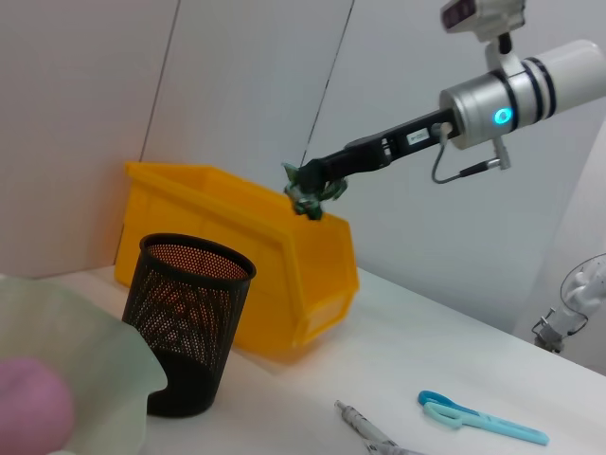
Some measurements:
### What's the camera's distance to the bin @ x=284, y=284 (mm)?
roughly 477 mm

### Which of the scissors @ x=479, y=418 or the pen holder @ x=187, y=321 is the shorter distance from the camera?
the pen holder

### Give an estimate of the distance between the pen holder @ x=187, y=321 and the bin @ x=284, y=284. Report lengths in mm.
roughly 118 mm

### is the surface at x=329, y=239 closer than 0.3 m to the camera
no

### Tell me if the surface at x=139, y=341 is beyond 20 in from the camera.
no

